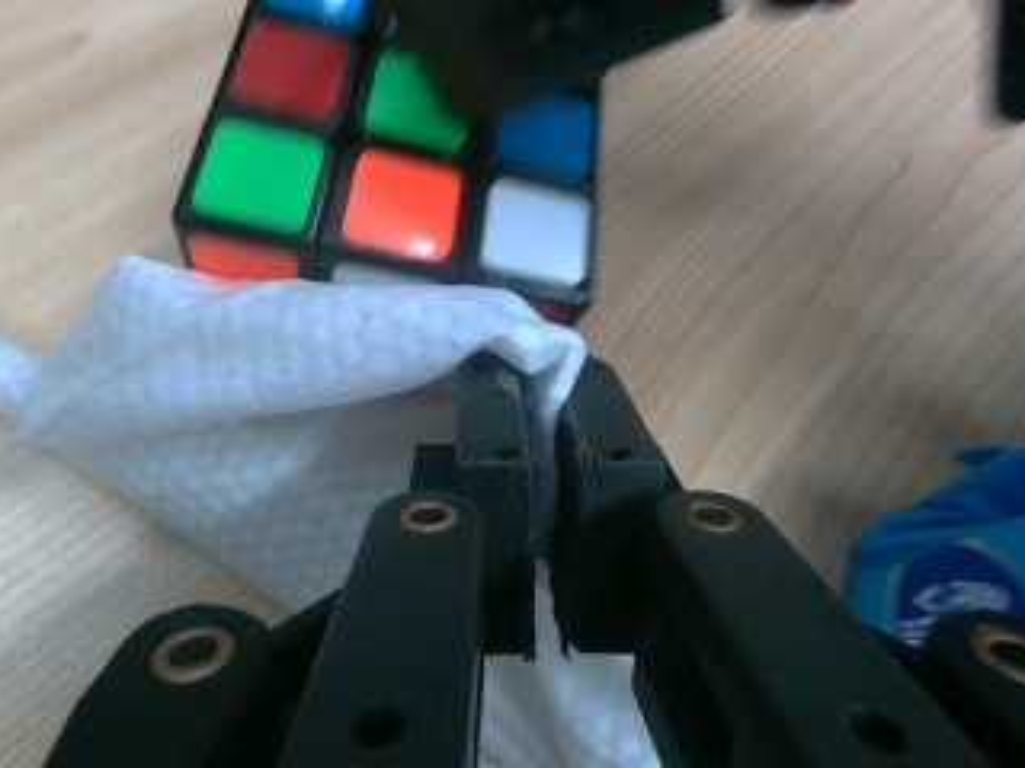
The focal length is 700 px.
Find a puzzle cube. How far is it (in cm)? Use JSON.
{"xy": [405, 177], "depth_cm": 9.9}
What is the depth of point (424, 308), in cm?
8.6
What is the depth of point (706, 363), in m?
0.16
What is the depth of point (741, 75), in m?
0.20
